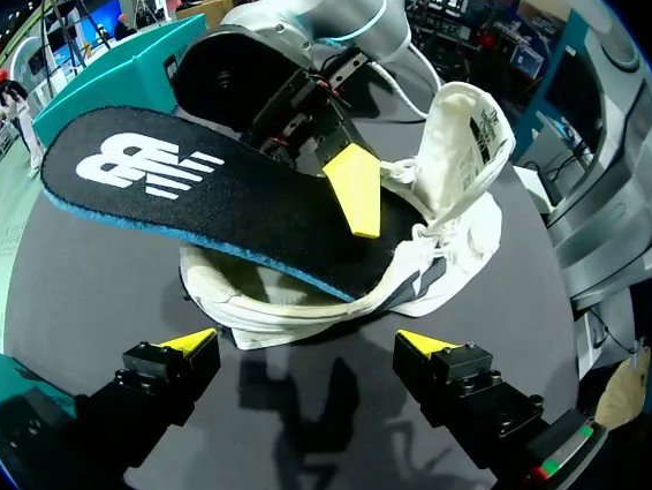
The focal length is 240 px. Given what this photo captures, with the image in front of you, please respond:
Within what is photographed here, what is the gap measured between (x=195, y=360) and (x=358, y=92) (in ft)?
1.491

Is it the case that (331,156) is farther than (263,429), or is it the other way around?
(263,429)

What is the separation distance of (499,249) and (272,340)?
27.8 cm

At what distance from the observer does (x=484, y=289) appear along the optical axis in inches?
8.80

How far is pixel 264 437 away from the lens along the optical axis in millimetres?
147

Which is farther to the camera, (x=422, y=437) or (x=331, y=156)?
(x=422, y=437)

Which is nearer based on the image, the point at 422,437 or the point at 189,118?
the point at 422,437

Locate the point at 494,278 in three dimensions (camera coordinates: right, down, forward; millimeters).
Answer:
(195, 38, 231)

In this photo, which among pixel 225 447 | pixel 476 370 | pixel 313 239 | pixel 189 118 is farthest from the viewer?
pixel 189 118

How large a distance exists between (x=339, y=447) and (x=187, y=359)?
16.1cm

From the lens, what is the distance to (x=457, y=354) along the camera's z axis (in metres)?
0.068

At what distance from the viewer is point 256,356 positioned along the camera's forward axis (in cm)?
17.9

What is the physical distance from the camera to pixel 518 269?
240 millimetres

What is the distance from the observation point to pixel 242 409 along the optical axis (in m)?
0.157

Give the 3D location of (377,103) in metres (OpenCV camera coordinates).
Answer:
(0.091, -0.246, 0.367)

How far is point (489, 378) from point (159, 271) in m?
0.263

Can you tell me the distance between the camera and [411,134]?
13.05 inches

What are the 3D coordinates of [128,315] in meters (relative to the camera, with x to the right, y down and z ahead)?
(-0.196, 0.070, 0.176)

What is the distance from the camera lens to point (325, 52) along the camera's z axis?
1.575 feet

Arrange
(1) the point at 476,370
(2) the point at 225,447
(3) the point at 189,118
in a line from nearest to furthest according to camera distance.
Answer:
(1) the point at 476,370 < (2) the point at 225,447 < (3) the point at 189,118

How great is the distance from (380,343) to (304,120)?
18.0cm

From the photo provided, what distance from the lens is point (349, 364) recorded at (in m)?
0.183

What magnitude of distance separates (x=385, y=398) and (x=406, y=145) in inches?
12.30
